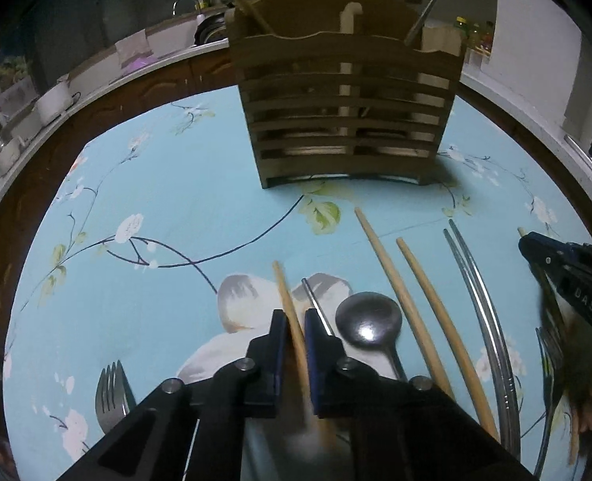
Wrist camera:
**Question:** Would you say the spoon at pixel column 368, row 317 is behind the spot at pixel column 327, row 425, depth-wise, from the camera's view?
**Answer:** Yes.

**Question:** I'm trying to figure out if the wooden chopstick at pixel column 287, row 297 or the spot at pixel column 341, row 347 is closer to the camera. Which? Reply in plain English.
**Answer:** Measured from the camera, the closer of the wooden chopstick at pixel column 287, row 297 and the spot at pixel column 341, row 347 is the spot at pixel column 341, row 347.

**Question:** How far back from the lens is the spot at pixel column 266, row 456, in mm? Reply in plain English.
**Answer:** The camera is separated from the spot at pixel column 266, row 456 by 83mm.

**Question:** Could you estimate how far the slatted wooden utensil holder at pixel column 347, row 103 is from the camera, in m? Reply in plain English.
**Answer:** In this image, the depth of the slatted wooden utensil holder at pixel column 347, row 103 is roughly 0.143m.

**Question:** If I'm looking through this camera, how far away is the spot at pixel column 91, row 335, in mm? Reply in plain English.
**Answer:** The depth of the spot at pixel column 91, row 335 is 122mm.

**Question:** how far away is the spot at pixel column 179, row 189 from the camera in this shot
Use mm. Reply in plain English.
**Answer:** From the lens, the spot at pixel column 179, row 189 is about 203mm away.

